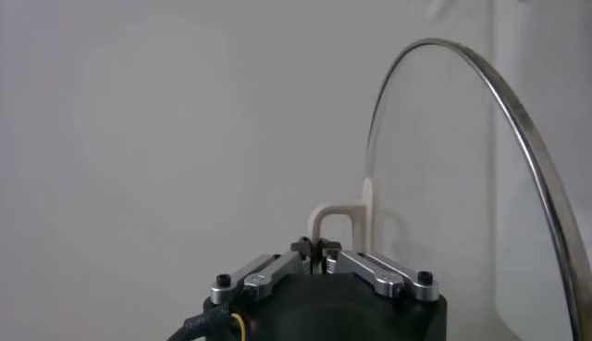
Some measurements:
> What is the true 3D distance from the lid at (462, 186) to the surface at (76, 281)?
Around 748 mm
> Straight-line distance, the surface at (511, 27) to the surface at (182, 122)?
Around 546 mm
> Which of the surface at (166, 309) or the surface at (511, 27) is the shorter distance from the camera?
The surface at (511, 27)
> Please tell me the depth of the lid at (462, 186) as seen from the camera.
Around 524 mm
